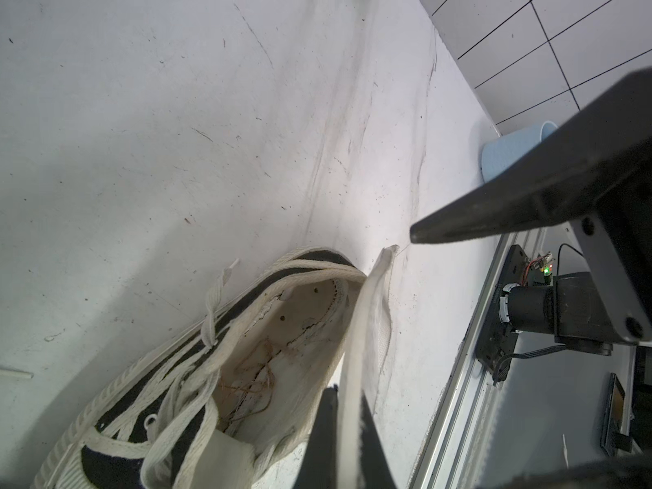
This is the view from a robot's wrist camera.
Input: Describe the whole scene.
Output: A worn black-and-white shoe with pale laces sits on a white surface marked with scratches and bits of debris. Black gripper fingers come in from the right and bottom, with a pale strip rising by the shoe's opening. Behind them are a metal rail, a black device with wires and a small green light, a light blue container and white tiles.
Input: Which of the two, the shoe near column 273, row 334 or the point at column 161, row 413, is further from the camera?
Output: The shoe near column 273, row 334
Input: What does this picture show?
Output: A black-and-white lace-up shoe lies on a scuffed white surface, with dark gripper fingers reaching in beside it.
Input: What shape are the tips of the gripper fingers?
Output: Tapered and pointed
